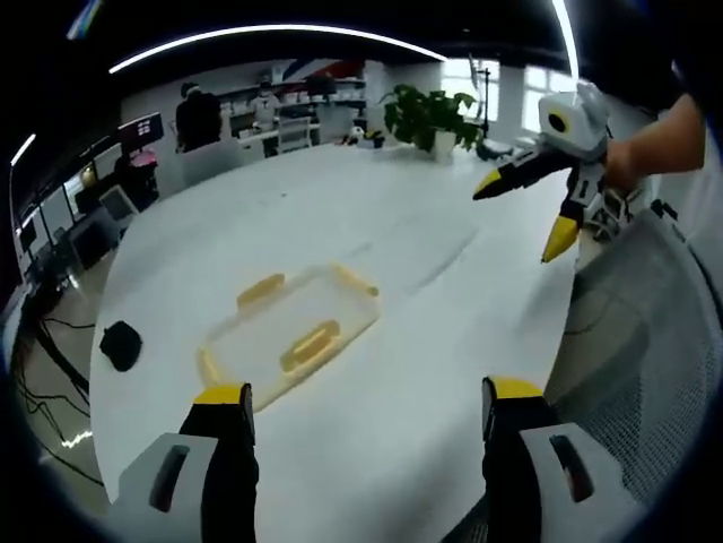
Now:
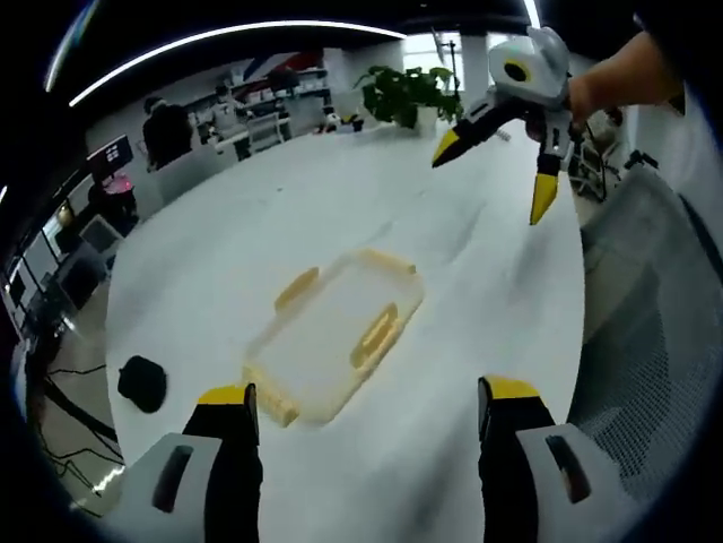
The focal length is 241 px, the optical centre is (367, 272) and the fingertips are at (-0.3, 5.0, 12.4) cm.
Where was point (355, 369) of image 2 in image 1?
[284, 372]
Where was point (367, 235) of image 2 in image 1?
[345, 252]
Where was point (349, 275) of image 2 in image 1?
[316, 286]
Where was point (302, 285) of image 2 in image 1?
[266, 288]
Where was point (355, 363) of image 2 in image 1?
[285, 367]
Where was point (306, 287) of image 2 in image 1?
[271, 291]
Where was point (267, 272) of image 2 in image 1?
[246, 270]
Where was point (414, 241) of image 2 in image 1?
[388, 265]
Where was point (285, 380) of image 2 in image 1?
[230, 368]
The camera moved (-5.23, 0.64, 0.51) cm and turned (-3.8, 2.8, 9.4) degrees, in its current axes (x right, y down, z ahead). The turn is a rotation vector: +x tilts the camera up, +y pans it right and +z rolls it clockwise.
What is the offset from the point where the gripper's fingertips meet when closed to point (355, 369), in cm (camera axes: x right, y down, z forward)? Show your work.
Match in image 1: (284, 372)
Lens distortion: too large to triangulate
Estimated depth: about 17.4 cm
Right of the camera: about -1.0 cm
Down from the camera: about 7.4 cm
From the fingertips = (right, down, depth) - fingertips = (-1.0, 7.4, 17.4) - (-0.3, 5.0, 12.4) = (-0.7, 2.4, 5.0) cm
Between the fingers? no
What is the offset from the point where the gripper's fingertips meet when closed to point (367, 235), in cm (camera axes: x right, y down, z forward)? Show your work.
Match in image 1: (345, 252)
Lens distortion: small
With the camera's turn undone = (345, 252) rotated by (3.8, -2.8, -9.4) degrees = (329, 241)
Parallax in x = 329 - 367 = -38 px
Pixels from centre = 329 - 367 = -38 px
Depth = (focal length * move right - pixels from centre * move ahead) / parallax = (241 * (-5.23) - (-38) * 0.51) / (-38) = (-1260.43 - (-19.38)) / (-38) = -1241.05 / (-38) = 32.7 cm
Right of the camera = (x - centre x) * depth / focal length = (367 - 367) * 32.7 / 241 = 0.0 cm
Down from the camera = (y - centre y) * depth / focal length = (235 - 272) * 32.7 / 241 = -5.0 cm
From the fingertips = (right, down, depth) - fingertips = (0.0, -5.0, 32.7) - (-0.3, 5.0, 12.4) = (0.3, -10.0, 20.3) cm
Between the fingers? no
